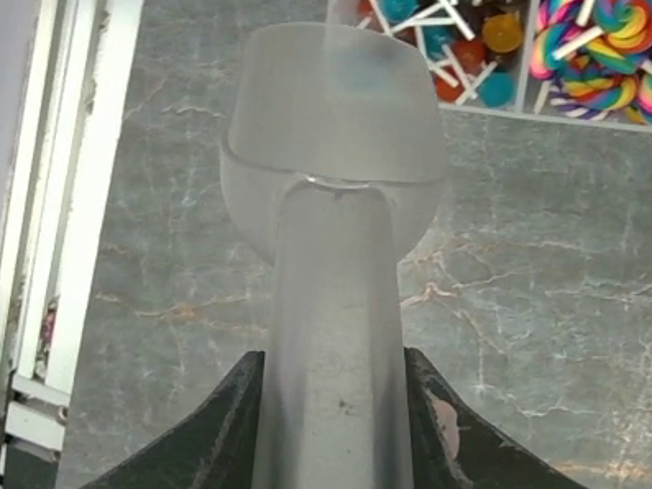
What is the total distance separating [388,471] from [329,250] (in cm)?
4.6

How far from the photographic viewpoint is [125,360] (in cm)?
37.2

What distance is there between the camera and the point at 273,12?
0.318m

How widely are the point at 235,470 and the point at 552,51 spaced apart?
229 mm

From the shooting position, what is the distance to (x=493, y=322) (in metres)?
0.325

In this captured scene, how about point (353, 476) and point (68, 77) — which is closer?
point (353, 476)

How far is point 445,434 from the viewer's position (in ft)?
0.311

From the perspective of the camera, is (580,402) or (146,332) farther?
(146,332)

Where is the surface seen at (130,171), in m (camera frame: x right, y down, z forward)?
(-0.095, -0.035, 0.349)

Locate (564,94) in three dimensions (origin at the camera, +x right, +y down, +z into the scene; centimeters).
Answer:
(9.1, -5.7, 27.0)

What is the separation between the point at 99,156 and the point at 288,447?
28.4 cm

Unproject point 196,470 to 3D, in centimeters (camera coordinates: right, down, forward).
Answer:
(-1.6, 2.7, 8.5)

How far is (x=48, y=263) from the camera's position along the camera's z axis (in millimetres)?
394

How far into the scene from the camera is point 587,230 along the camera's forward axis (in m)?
0.308

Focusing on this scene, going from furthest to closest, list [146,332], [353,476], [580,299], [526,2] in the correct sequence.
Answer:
1. [146,332]
2. [580,299]
3. [526,2]
4. [353,476]

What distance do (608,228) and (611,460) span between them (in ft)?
0.364

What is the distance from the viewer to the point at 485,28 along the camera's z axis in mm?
273

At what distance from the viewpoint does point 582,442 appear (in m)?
0.328

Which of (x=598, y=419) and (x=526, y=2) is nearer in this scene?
(x=526, y=2)

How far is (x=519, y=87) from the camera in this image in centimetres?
25.4

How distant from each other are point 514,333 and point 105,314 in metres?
0.206

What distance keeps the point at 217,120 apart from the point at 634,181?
187 millimetres

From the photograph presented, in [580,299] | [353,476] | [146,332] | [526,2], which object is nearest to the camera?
[353,476]
